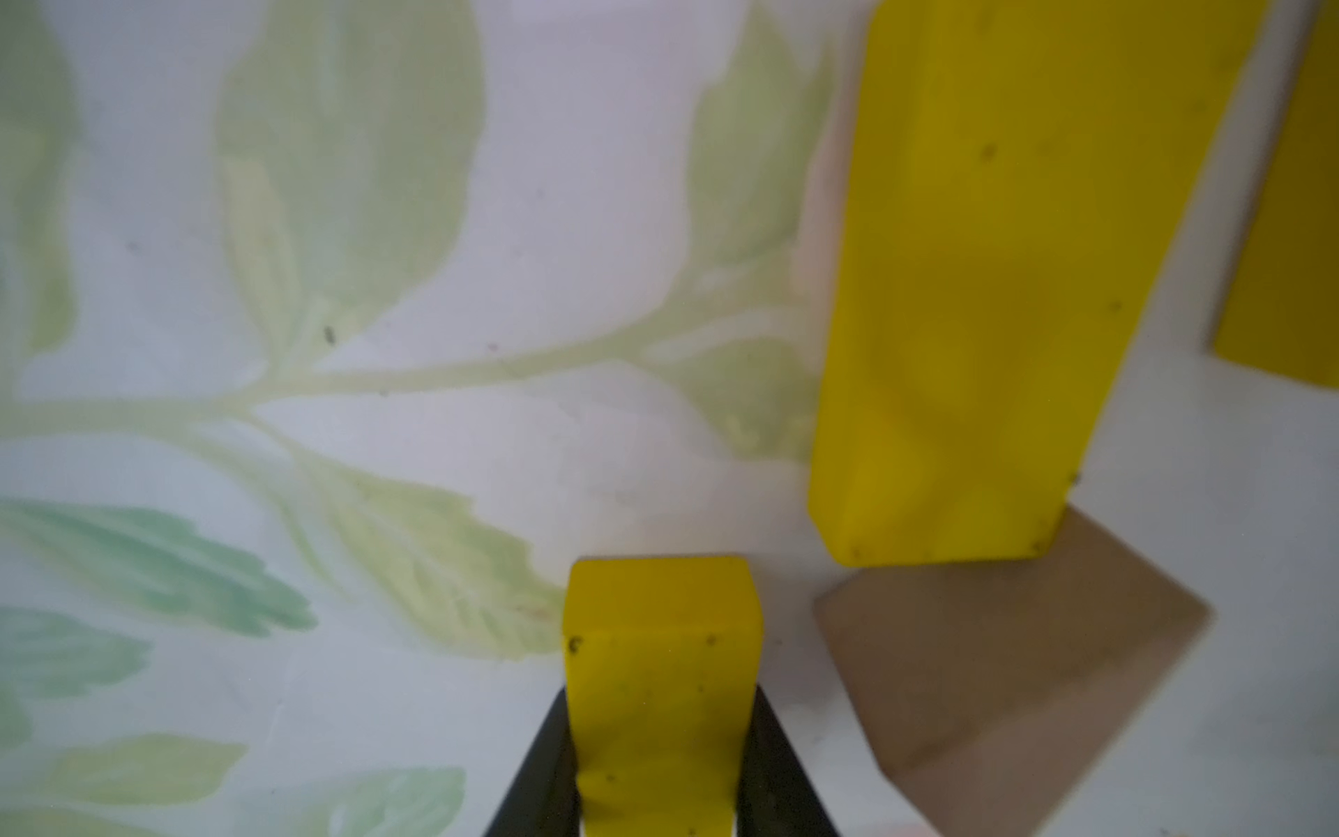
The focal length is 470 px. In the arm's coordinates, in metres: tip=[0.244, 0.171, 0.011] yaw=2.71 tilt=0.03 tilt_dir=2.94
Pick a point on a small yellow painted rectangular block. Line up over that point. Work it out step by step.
Small yellow painted rectangular block: at (663, 653)
Where the gripper would land: (660, 704)
Offset right in the image: about -0.001 m
Offset up in the image: about 0.028 m
Image right, in the arm's axes = (cos(yaw), sin(yaw)) = (cos(2.71), sin(2.71)) = (-0.908, 0.418)
Image up, in the arm's axes = (-sin(yaw), cos(yaw)) = (-0.418, -0.908)
Move = offset right * image right + offset up * image up = -0.001 * (-0.908, 0.418) + 0.028 * (-0.418, -0.908) = (-0.011, -0.026) m
Target = tip + move = (0.244, 0.171) + (-0.011, -0.026) = (0.233, 0.145) m
Length of the move = sqrt((-0.011)^2 + (-0.026)^2) = 0.028 m
Already lined up (within 0.02 m)? 0.028 >= 0.02, so no
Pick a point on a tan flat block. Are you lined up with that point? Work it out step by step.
Tan flat block: at (1015, 653)
Where the gripper would land: (660, 704)
Offset right in the image: about 0.045 m
Offset up in the image: about 0.036 m
Image right, in the arm's axes = (cos(yaw), sin(yaw)) = (cos(2.71), sin(2.71)) = (-0.908, 0.418)
Image up, in the arm's axes = (-sin(yaw), cos(yaw)) = (-0.418, -0.908)
Move = offset right * image right + offset up * image up = 0.045 * (-0.908, 0.418) + 0.036 * (-0.418, -0.908) = (-0.056, -0.014) m
Target = tip + move = (0.244, 0.171) + (-0.056, -0.014) = (0.188, 0.157) m
Length of the move = sqrt((-0.056)^2 + (-0.014)^2) = 0.058 m
Lined up (within 0.02 m)? 0.058 >= 0.02, so no
